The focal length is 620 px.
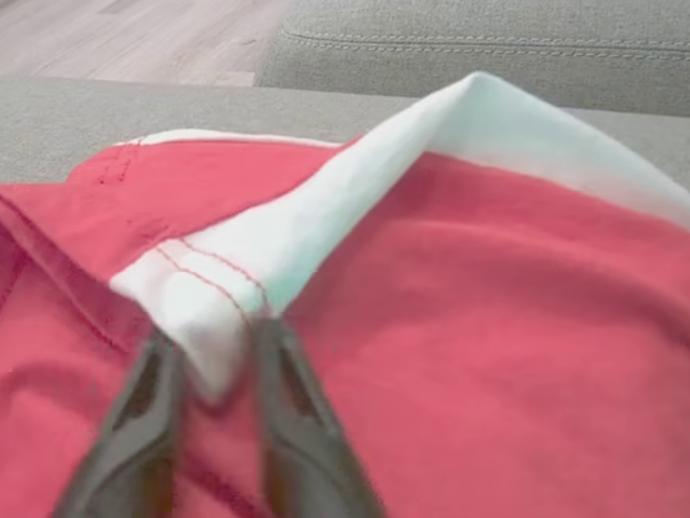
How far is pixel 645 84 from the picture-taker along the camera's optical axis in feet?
1.342

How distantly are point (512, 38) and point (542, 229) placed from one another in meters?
0.340

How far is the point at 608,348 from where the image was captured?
0.360 ft

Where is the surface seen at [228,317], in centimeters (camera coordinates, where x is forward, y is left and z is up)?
(9.6, 1.8, -0.9)

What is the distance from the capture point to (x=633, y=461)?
3.75 inches

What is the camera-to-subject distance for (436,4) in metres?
0.458

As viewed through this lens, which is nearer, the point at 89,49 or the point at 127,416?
the point at 127,416

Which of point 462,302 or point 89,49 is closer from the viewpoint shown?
point 462,302

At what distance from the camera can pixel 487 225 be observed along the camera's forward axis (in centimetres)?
12.8

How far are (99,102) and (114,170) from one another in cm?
20.8

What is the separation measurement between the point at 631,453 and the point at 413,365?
33mm

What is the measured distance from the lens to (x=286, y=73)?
1.600ft

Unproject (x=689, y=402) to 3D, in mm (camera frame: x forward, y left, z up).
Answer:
(105, -52, -22)

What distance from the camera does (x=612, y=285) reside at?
115 mm

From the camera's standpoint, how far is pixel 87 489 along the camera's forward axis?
0.219 ft

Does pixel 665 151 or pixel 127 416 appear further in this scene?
pixel 665 151

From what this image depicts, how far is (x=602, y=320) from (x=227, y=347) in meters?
0.064

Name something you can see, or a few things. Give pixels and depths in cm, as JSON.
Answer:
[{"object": "garment", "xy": [510, 328], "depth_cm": 11.2}]
